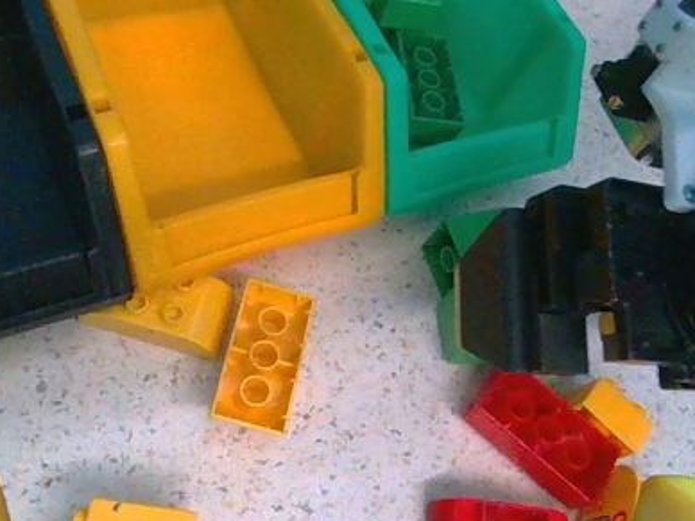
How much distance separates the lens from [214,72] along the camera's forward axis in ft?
1.229

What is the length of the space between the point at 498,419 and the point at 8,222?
0.237 m

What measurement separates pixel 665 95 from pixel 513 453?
0.541ft

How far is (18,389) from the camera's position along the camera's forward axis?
0.915ft

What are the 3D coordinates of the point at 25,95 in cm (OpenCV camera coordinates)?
(-15.8, -8.1, 33.2)

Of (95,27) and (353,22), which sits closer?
(353,22)

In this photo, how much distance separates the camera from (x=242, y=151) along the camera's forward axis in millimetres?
357

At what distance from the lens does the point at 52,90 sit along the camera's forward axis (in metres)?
0.255

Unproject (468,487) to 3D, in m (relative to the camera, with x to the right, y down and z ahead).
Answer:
(0.054, 0.102, 0.317)

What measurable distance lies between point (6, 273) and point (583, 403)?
0.249 metres

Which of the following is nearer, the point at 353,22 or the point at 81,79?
the point at 81,79

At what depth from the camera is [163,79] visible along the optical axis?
0.363 m

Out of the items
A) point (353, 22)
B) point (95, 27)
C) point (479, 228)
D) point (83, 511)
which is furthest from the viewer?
point (95, 27)

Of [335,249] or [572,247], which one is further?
[335,249]

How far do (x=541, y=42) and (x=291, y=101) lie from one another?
13.4cm

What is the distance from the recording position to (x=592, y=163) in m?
0.431

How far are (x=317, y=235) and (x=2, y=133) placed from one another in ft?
0.519

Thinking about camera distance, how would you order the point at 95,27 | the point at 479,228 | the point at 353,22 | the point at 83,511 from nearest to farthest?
the point at 83,511 → the point at 353,22 → the point at 479,228 → the point at 95,27

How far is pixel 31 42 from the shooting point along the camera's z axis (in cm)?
26.8

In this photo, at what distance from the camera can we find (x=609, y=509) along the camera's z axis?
0.301m

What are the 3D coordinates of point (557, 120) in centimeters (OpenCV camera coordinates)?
(10.9, -7.3, 36.9)

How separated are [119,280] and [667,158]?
0.207m

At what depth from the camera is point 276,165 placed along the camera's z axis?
35.9 cm
